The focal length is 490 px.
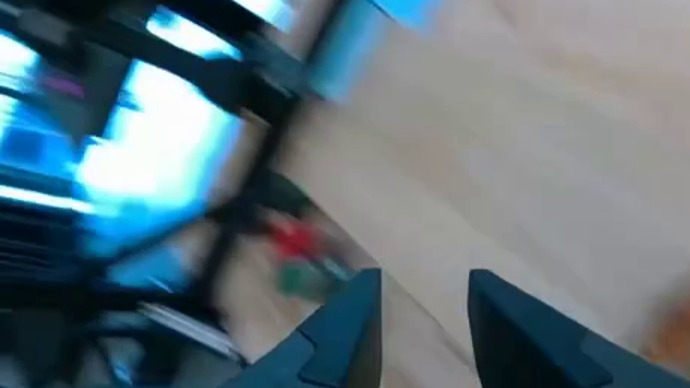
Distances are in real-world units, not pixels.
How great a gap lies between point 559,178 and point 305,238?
34.4 cm

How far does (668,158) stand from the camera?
11.16 inches

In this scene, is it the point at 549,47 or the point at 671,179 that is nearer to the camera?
the point at 671,179

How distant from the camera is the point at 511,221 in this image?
345 millimetres

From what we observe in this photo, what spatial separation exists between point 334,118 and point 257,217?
0.998 ft

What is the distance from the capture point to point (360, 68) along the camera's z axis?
49.9 cm

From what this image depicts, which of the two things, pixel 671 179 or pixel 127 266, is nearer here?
pixel 671 179

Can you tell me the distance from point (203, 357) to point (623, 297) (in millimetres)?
706

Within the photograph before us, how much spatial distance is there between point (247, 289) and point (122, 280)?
194 mm

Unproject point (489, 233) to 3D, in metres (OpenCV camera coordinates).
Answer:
(0.108, 0.030, 0.355)

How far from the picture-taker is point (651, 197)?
0.284 meters

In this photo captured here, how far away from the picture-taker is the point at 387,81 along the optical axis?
467 millimetres

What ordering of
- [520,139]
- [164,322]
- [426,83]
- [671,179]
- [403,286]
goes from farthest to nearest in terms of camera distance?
[164,322]
[426,83]
[403,286]
[520,139]
[671,179]

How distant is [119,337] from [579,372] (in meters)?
0.853

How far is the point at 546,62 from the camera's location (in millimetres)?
513

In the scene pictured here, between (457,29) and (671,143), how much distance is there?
0.373 meters

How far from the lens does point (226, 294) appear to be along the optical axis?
82.1 centimetres

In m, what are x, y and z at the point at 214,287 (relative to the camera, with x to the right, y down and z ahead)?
(-0.221, 0.161, 0.847)

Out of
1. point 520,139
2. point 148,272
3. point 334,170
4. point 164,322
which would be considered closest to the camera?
point 520,139

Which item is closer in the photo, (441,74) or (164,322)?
(441,74)

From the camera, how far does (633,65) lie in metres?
0.448

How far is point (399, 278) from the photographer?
0.403m

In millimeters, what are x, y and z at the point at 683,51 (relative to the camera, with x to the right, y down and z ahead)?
(308, -130, 420)
